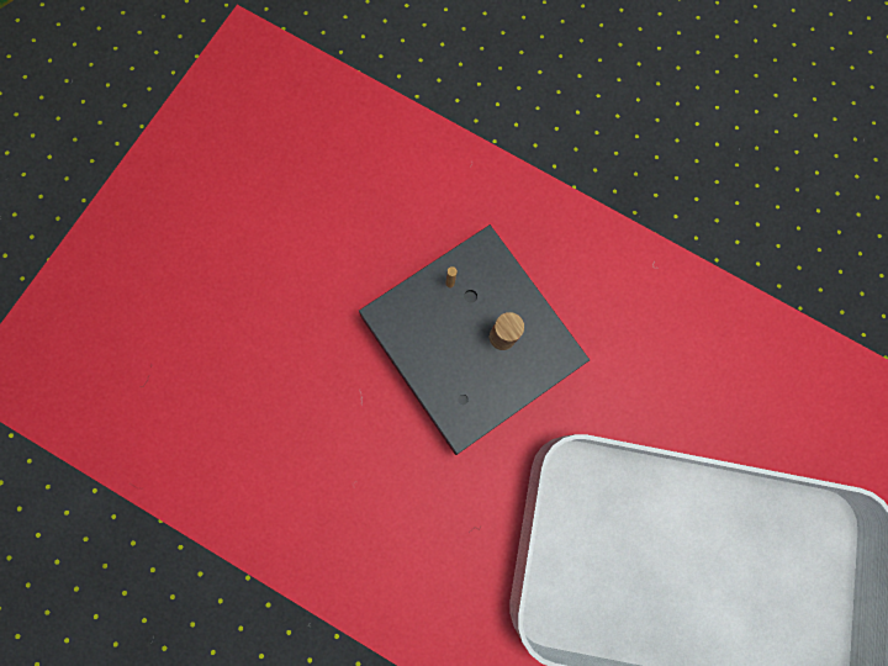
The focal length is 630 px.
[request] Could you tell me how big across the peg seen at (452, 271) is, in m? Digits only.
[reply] 0.006
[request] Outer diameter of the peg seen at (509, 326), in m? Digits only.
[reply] 0.017
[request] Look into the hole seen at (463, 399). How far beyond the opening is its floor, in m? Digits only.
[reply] 0.003
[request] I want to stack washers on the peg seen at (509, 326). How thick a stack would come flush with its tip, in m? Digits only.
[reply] 0.032
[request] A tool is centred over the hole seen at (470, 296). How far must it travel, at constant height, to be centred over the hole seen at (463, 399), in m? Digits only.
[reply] 0.065
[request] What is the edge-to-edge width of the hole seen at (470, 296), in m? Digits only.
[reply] 0.009
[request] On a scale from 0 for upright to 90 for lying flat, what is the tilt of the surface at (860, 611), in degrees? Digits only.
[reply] 0
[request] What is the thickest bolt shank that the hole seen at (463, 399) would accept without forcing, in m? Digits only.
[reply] 0.006
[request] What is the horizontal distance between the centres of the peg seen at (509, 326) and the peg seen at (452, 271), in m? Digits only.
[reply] 0.047
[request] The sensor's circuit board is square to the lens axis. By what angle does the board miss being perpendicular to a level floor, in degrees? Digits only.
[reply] 79
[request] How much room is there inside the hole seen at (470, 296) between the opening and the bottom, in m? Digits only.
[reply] 0.005
